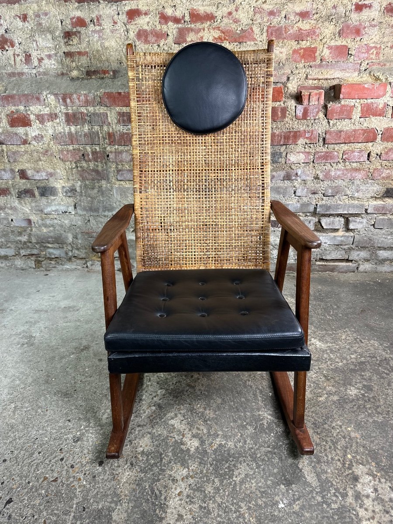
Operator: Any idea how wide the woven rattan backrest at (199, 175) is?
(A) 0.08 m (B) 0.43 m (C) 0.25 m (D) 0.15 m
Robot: (B)
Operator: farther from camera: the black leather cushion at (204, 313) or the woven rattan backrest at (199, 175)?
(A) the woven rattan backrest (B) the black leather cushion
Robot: (A)
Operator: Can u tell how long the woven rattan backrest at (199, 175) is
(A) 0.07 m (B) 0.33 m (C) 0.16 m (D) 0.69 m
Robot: (D)
